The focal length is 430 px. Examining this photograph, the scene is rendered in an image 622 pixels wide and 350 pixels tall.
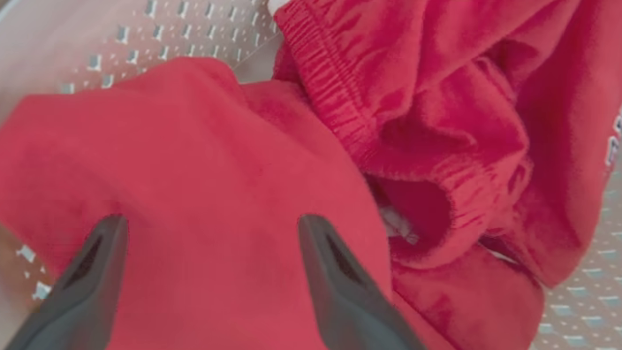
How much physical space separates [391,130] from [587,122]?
57 mm

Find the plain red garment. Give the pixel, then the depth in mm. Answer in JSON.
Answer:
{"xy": [187, 153], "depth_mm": 100}

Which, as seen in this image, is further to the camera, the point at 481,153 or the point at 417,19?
the point at 481,153

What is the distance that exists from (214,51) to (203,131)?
0.241 feet

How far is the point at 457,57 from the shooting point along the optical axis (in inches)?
4.89

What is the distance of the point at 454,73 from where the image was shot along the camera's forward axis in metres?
0.136

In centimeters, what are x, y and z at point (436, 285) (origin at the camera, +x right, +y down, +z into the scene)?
(4.4, 3.9, 16.7)

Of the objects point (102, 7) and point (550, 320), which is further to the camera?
point (550, 320)

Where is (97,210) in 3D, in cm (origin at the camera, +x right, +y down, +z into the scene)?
(-4.6, 0.8, 8.8)

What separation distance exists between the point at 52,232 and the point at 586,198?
166mm

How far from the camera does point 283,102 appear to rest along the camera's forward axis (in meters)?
0.139

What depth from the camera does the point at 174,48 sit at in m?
0.147

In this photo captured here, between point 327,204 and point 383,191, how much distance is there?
0.149ft

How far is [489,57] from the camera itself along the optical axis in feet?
0.456

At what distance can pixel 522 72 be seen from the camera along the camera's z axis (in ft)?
0.461

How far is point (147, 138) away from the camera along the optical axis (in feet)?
0.310

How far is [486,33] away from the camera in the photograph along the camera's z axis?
11.9 centimetres

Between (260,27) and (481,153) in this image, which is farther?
(260,27)
